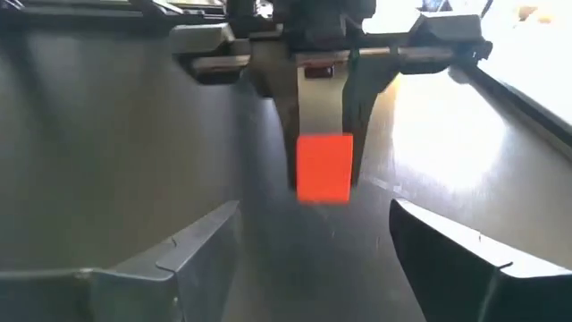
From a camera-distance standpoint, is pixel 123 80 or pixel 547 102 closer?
pixel 123 80

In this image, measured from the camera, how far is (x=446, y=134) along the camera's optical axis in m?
0.348

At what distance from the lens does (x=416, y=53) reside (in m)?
0.179

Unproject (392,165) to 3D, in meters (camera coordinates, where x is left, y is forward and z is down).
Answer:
(-0.105, 0.298, 0.003)

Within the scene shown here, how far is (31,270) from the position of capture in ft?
0.608

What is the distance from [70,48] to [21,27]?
0.329 feet

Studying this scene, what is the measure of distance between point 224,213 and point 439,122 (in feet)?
1.158

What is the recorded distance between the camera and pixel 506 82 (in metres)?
0.430

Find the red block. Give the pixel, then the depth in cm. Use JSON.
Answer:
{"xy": [324, 166], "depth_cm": 16.1}

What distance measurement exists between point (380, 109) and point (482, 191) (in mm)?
150

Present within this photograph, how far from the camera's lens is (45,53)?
1.223 feet

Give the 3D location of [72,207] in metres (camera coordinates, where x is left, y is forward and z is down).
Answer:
(0.167, 0.221, 0.034)

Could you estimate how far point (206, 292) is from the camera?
7.3cm

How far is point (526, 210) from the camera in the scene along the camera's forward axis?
0.898 feet

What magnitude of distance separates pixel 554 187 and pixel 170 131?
40.4 cm

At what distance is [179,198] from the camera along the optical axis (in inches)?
9.39
